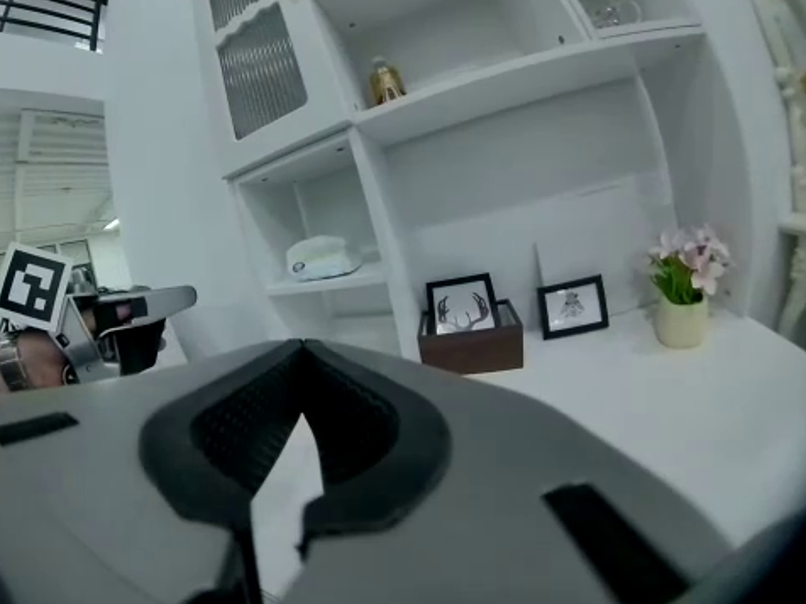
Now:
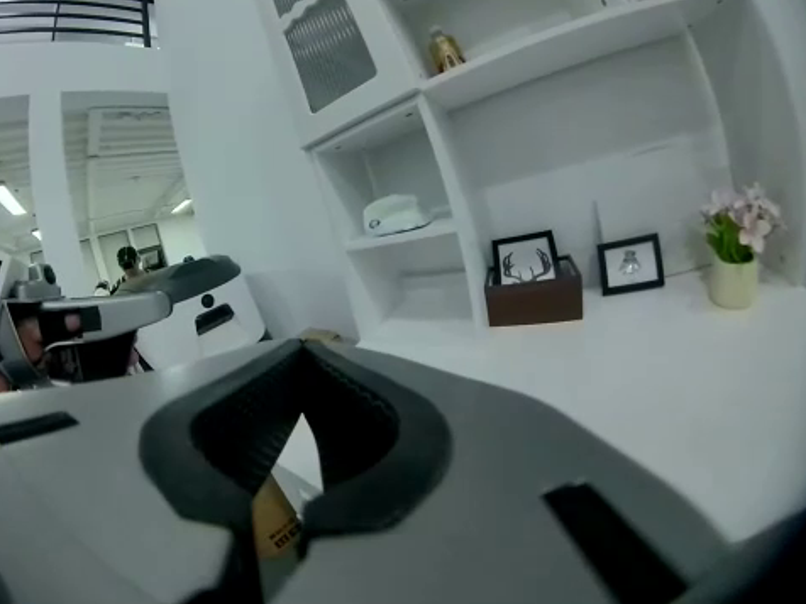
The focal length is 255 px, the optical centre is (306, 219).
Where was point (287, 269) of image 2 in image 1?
[213, 304]
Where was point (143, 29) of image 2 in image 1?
[91, 31]
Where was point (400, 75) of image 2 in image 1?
[333, 105]
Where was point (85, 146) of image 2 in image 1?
[15, 150]
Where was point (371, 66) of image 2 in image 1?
[303, 93]
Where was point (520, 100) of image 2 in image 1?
[461, 139]
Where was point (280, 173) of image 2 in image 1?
[208, 200]
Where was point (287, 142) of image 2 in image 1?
[210, 170]
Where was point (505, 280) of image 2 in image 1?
[440, 326]
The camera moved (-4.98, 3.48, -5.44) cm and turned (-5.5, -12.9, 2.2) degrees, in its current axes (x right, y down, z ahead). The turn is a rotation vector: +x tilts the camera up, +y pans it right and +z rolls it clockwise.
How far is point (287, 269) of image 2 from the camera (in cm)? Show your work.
Same point in image 1: (213, 304)
Lens distortion: small
Without the rotation = (213, 304) rotated by (5.5, 12.9, -2.2) degrees = (278, 276)
Disparity in x = 278 - 287 = -9 px, too small to triangulate
Depth ≈ 112.9 cm
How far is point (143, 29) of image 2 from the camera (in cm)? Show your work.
Same point in image 1: (91, 31)
Lens distortion: too large to triangulate
Depth ≈ 183.0 cm
